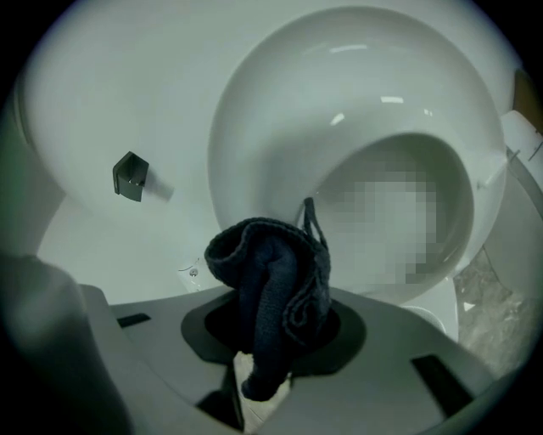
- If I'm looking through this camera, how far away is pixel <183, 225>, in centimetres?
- 68.6 centimetres.
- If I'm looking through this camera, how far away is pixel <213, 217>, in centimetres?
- 63.2 centimetres.
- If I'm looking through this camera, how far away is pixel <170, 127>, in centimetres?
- 27.2 centimetres.
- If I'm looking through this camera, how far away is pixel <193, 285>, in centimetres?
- 63.3 centimetres.
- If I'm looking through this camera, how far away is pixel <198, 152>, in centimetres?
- 35.1 centimetres.
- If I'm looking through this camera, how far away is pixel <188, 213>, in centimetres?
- 60.0 centimetres.
